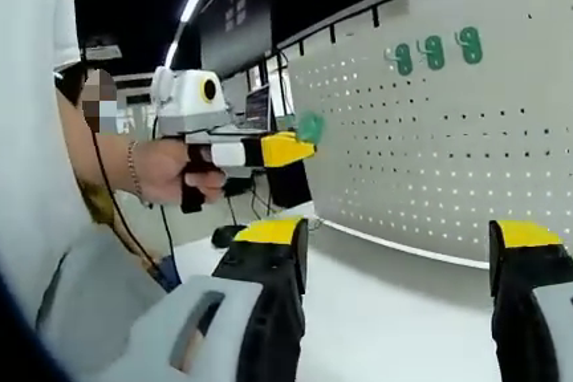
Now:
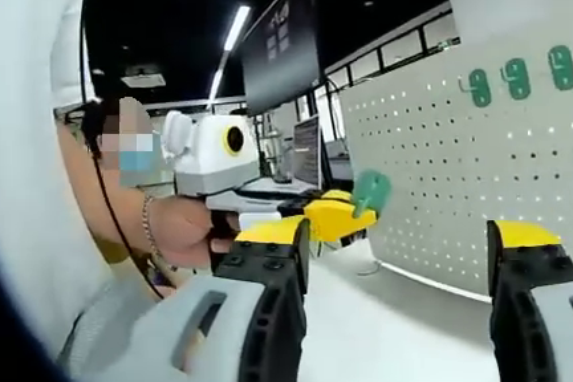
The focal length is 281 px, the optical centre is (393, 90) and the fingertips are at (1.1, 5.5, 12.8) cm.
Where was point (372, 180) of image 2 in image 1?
[312, 119]
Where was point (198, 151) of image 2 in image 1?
[180, 98]
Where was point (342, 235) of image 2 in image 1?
[287, 163]
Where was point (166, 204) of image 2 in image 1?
[149, 145]
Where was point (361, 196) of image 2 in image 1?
[303, 132]
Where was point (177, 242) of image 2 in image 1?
[156, 178]
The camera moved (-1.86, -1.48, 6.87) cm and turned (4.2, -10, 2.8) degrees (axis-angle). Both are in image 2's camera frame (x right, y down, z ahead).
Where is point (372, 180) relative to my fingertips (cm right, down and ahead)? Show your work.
Same point in image 1: (312, 119)
Lens distortion: small
With the camera's turn undone = (312, 119) rotated by (-4.2, 10, -2.8) degrees = (364, 141)
Disparity in y = 141 - 180 = -39 px
Pixels from centre = 141 - 90 = 51 px
Depth = (focal length * move down - pixels from centre * move ahead) / disparity = (281 * (-1.48) - 51 * 6.87) / (-39) = (-415.88 - 350.37) / (-39) = -766.25 / (-39) = 19.6 cm
Right of the camera: about -1.5 cm
Down from the camera: about 6.5 cm
Offset = (right, down, depth) - fingertips = (-1.5, 6.5, 19.6) - (1.1, 5.5, 12.8) = (-2.6, 1.0, 6.8) cm
Between the fingers? no
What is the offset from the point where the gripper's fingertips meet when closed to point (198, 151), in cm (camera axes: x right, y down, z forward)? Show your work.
Same point in image 1: (180, 98)
Lens distortion: too large to triangulate
Depth by eye: about 18.2 cm
Right of the camera: about -15.7 cm
Down from the camera: about 5.0 cm
Offset = (right, down, depth) - fingertips = (-15.7, 5.0, 18.2) - (1.1, 5.5, 12.8) = (-16.8, -0.5, 5.4) cm
Between the fingers? no
